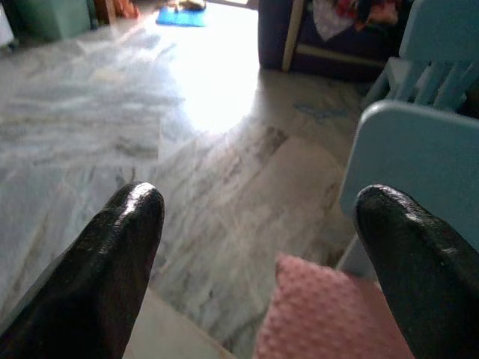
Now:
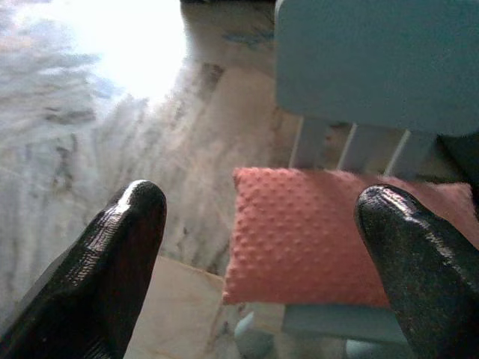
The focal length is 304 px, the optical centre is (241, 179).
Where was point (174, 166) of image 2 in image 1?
[217, 222]
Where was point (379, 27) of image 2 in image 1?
[469, 162]
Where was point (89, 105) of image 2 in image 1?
[155, 144]
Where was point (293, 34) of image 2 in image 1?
[374, 147]
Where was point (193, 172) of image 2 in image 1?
[234, 233]
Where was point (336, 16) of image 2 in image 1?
[423, 141]
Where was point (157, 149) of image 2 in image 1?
[205, 200]
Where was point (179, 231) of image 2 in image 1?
[204, 292]
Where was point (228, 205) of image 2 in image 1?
[261, 277]
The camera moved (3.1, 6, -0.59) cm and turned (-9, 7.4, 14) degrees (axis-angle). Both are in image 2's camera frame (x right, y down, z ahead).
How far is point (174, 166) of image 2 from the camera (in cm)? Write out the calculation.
Same point in image 1: (217, 222)
Lens distortion: small
With the camera's turn undone = (217, 222) rotated by (9, -7.4, -14) degrees = (183, 184)
Parallax in y = 184 - 166 = 18 px
Pixels from centre = 184 - 179 = 5 px
Depth = (focal length * move down - pixels from centre * move ahead) / parallax = (304 * 6 - 5 * (-0.59)) / 18 = (1824 - (-2.95)) / 18 = 1826.95 / 18 = 101.5 cm
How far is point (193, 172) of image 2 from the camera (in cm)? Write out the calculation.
Same point in image 1: (234, 233)
Lens distortion: small
With the camera's turn undone = (234, 233) rotated by (9, -7.4, -14) degrees = (203, 190)
Parallax in y = 190 - 172 = 18 px
Pixels from centre = 190 - 179 = 11 px
Depth = (focal length * move down - pixels from centre * move ahead) / parallax = (304 * 6 - 11 * (-0.59)) / 18 = (1824 - (-6.49)) / 18 = 1830.49 / 18 = 101.7 cm
